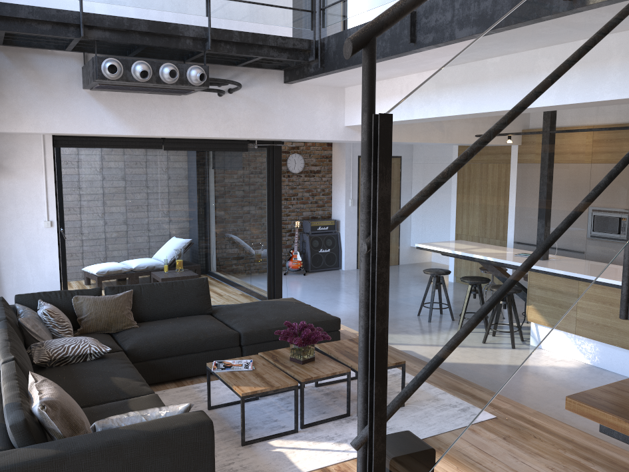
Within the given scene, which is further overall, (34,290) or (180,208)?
(180,208)

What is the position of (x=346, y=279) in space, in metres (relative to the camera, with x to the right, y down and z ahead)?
(0.55, 0.75, 10.18)

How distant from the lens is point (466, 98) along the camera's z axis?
1.09 metres

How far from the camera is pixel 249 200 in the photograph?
7.23 metres

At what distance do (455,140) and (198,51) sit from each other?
195 inches

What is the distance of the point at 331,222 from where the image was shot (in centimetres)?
1096

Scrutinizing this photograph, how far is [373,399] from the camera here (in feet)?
3.51

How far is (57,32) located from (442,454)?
4.81m

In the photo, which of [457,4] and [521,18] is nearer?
[521,18]

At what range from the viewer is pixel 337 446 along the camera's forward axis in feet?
12.2

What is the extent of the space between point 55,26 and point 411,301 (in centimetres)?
472

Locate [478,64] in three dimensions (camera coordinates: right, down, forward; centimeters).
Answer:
(30, -32, 110)

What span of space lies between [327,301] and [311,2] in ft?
13.8

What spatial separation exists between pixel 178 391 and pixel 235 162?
3286mm

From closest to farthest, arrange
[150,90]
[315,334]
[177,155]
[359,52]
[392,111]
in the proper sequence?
[392,111] → [315,334] → [359,52] → [150,90] → [177,155]

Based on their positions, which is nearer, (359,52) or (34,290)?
(359,52)

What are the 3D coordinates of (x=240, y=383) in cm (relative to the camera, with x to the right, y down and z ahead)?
(-48, 96, 384)

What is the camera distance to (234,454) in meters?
3.61

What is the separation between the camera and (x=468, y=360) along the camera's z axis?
116cm

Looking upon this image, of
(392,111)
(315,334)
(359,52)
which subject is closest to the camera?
(392,111)

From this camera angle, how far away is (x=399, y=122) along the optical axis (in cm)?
102

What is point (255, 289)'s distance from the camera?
24.2ft

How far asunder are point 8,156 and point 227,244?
2.59m
